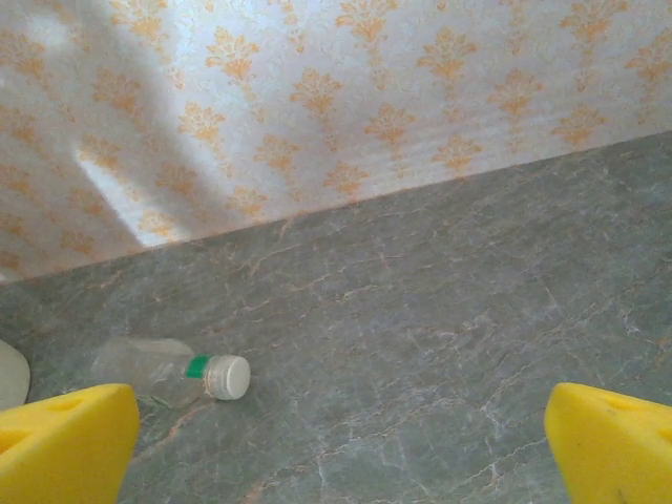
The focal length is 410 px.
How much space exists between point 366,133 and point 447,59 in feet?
0.392

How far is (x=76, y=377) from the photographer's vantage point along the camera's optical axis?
486mm

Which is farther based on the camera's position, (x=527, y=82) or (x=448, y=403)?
(x=527, y=82)

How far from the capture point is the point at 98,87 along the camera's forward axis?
45.0 centimetres

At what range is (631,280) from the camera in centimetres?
37.3

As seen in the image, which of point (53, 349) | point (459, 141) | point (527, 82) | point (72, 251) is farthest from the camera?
point (72, 251)

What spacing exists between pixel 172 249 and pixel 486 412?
0.474 meters

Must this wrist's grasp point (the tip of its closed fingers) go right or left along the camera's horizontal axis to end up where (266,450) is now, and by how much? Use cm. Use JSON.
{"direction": "left", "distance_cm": 6.6}

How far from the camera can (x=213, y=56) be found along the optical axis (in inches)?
16.75

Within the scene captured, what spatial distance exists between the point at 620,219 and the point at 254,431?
1.381 ft

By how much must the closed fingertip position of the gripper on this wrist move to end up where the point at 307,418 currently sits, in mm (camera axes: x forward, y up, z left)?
(279, -120, 31)

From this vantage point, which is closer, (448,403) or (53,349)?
(448,403)

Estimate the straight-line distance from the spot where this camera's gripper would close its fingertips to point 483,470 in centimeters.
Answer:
27.3

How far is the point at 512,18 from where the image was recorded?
0.399 metres

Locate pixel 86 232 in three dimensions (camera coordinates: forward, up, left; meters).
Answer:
(0.607, 0.024, 0.378)

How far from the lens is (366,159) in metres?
0.516

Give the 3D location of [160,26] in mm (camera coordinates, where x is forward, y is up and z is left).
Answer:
(405, 221, 180)

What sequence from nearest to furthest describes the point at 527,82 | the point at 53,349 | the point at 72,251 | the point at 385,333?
the point at 385,333 → the point at 527,82 → the point at 53,349 → the point at 72,251

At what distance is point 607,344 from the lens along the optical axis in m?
0.342

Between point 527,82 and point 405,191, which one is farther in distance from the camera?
point 405,191

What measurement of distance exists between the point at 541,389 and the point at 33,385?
567 mm

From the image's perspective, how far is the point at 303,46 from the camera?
0.419m

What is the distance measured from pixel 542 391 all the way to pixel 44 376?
558 mm

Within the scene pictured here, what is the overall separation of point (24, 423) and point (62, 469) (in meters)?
0.011

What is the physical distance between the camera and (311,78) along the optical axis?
0.443m

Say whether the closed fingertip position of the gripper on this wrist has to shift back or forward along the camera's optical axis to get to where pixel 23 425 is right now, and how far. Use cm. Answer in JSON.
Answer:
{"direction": "back", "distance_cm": 2.2}

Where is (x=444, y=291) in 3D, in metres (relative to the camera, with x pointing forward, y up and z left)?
(0.423, -0.044, -0.108)
